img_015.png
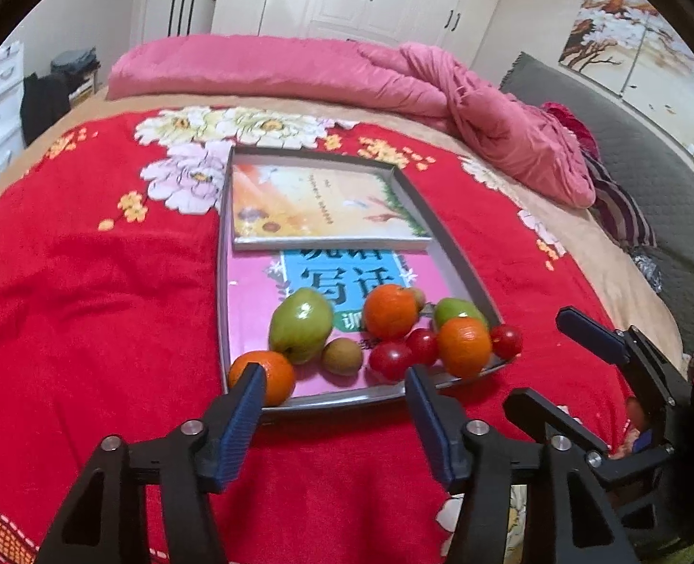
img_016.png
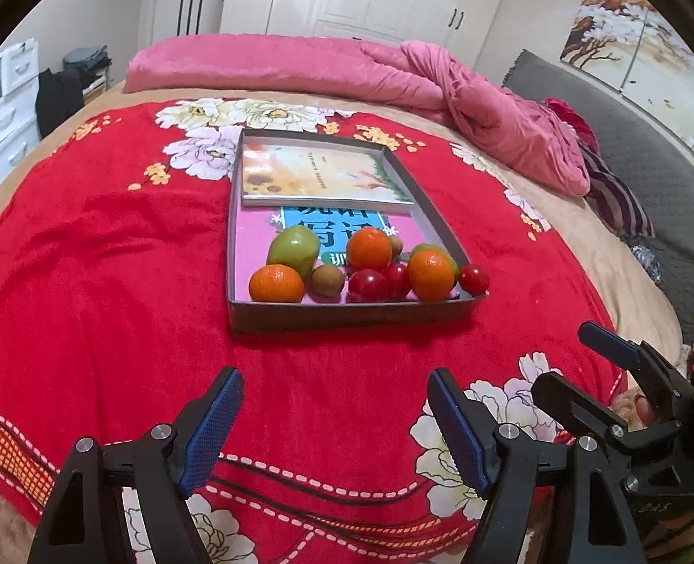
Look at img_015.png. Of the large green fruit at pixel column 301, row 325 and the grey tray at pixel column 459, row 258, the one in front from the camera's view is the large green fruit.
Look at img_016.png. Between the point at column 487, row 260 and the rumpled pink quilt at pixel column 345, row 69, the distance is 65.2 cm.
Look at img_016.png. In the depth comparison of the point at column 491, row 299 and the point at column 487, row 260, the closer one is the point at column 491, row 299.
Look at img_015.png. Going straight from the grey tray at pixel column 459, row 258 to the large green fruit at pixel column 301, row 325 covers 19.3 cm.
